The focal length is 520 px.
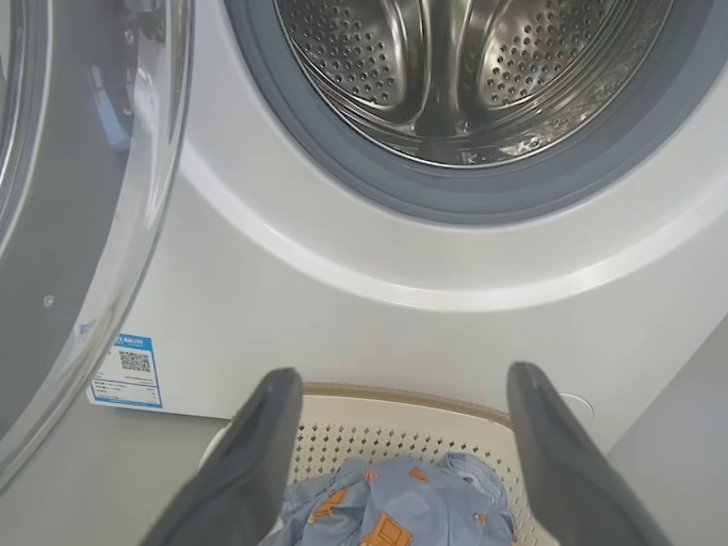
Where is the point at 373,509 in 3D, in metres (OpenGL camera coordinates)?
(0.008, -0.183, -0.407)

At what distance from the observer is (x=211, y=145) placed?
369mm

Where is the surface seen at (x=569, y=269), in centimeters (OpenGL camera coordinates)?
(17.3, 0.3, -43.1)

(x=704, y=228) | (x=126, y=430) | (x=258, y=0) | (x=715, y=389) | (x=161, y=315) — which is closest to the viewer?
(x=258, y=0)

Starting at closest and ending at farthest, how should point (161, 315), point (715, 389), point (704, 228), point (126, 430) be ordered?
point (704, 228), point (161, 315), point (126, 430), point (715, 389)

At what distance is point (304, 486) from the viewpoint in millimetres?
500

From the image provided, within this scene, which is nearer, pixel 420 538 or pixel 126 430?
pixel 420 538

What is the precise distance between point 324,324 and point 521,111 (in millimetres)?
235

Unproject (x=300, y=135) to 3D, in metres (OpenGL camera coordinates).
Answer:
(-0.042, 0.092, -0.368)

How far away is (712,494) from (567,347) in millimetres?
332

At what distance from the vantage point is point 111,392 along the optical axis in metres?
0.527

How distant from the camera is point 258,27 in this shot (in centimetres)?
32.0

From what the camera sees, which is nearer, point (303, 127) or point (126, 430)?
point (303, 127)

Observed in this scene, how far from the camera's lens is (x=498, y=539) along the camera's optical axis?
1.372 feet

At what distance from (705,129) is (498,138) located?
0.146 metres

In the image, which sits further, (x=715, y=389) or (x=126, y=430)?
(x=715, y=389)

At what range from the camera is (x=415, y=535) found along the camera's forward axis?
400 millimetres

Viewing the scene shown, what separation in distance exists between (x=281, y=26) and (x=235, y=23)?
1.05 inches

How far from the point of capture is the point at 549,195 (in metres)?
0.390

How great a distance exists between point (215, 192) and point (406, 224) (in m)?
0.141

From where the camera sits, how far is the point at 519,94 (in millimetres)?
395

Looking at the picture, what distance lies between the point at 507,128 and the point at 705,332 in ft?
0.867

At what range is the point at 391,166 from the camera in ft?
1.311
